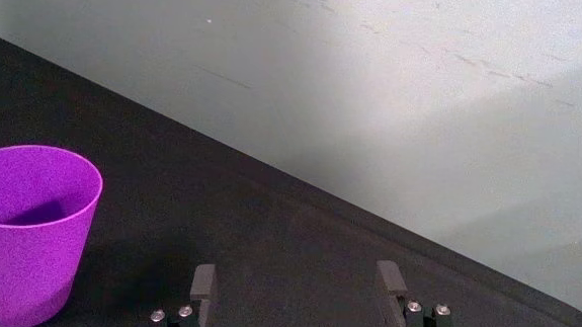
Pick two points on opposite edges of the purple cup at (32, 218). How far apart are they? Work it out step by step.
Real size ~ 9.8 cm
Edges: (13, 146), (58, 310)
Size in pixels = sqrt((58 - 13)**2 + (310 - 146)**2) = 170 px
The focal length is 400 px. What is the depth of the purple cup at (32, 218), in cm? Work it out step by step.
Distance from the camera = focal length * real size / size in pixels = 400 * 9.8 / 170 = 23.1 cm
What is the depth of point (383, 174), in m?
0.721
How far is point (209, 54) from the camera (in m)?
0.737
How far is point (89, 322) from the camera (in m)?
0.233
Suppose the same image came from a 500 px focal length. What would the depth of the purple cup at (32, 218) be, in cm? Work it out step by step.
Distance from the camera = focal length * real size / size in pixels = 500 * 9.8 / 170 = 28.8 cm
